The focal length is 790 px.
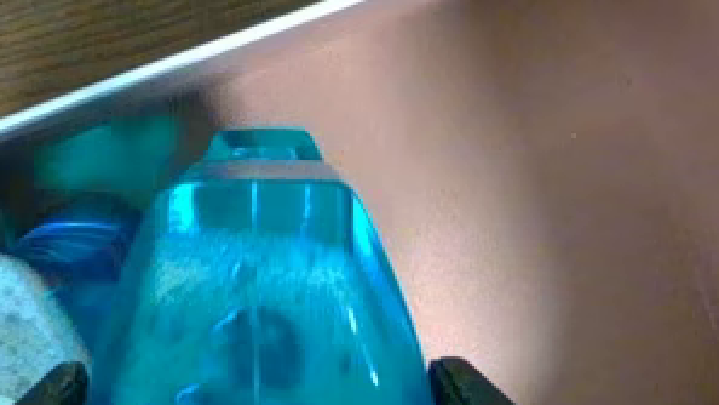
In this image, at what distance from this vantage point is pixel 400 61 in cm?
23.3

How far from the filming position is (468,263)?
0.242m

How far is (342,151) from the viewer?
0.772ft

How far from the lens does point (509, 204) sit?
241 millimetres

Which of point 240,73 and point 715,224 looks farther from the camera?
point 715,224

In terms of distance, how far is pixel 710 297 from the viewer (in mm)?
247

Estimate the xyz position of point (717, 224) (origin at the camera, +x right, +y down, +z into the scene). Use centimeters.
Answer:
(10.4, 0.5, 24.5)

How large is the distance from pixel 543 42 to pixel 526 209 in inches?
1.95

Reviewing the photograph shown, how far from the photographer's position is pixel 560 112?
238mm

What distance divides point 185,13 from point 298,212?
0.512ft

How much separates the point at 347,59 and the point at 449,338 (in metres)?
0.088

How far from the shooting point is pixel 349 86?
0.233 m

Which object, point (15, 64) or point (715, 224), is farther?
point (715, 224)

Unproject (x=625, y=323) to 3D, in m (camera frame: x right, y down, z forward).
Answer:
(0.077, 0.035, 0.246)

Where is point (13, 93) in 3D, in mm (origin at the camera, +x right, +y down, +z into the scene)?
(-104, -32, 223)

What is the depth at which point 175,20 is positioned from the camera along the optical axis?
0.738 ft

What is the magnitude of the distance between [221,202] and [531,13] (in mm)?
170

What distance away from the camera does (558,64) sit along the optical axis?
23.6 centimetres

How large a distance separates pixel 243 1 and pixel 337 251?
157 millimetres

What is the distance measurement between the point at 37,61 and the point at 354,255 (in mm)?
171

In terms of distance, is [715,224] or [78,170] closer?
[78,170]
